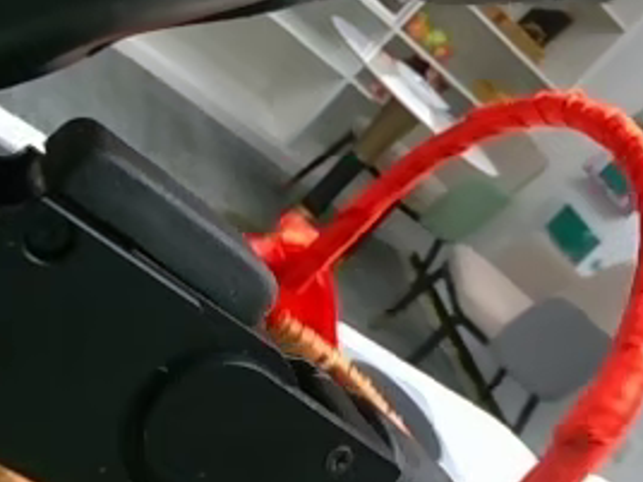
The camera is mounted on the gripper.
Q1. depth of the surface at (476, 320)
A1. The surface at (476, 320) sits about 115.6 in away.

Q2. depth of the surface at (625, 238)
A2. The surface at (625, 238) sits about 134.4 in away.

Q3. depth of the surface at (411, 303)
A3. The surface at (411, 303) sits about 143.8 in away.

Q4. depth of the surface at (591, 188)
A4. The surface at (591, 188) sits about 143.4 in away.

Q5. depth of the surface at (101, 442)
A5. The surface at (101, 442) sits about 3.8 in away.

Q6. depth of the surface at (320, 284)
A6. The surface at (320, 284) sits about 13.8 in away.

